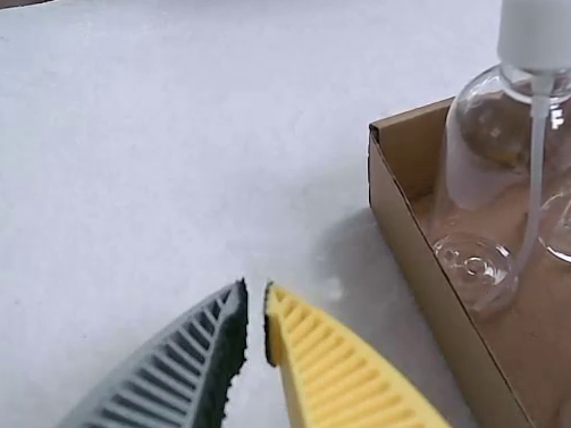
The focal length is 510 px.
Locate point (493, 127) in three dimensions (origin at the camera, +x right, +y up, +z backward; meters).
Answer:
(0.059, 0.024, -0.145)

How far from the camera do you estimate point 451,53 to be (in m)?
0.308

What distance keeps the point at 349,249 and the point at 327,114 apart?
0.092m

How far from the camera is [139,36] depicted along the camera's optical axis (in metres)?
0.359

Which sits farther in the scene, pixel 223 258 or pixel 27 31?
pixel 27 31

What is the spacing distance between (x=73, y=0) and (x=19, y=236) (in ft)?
0.759

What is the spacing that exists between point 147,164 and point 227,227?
0.220 ft

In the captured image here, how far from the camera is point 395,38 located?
32.4 centimetres

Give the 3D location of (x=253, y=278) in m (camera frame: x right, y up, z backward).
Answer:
(-0.014, -0.029, -0.226)

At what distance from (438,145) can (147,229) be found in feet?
0.465

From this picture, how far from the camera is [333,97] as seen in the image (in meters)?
0.296

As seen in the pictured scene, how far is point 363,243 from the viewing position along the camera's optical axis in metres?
0.232

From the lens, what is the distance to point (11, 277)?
24.2cm

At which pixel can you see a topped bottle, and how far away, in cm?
[503,137], 14.5 cm

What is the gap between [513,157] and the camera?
0.481ft

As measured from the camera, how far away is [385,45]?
32.0cm

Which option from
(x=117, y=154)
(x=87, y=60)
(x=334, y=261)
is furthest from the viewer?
(x=87, y=60)

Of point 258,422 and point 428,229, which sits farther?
point 428,229

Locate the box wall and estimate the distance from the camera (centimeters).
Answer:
[435,274], 17.1 centimeters
